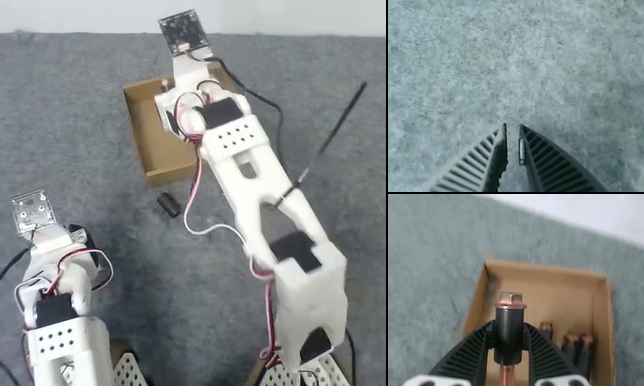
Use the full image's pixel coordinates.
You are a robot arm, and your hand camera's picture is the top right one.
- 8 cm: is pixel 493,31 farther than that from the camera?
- Yes
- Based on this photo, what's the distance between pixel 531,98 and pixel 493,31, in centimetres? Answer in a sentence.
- Pixel 531,98 and pixel 493,31 sit about 5.2 cm from each other.
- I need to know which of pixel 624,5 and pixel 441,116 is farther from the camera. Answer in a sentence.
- In this photo, of pixel 624,5 and pixel 441,116, the more distant one is pixel 624,5.
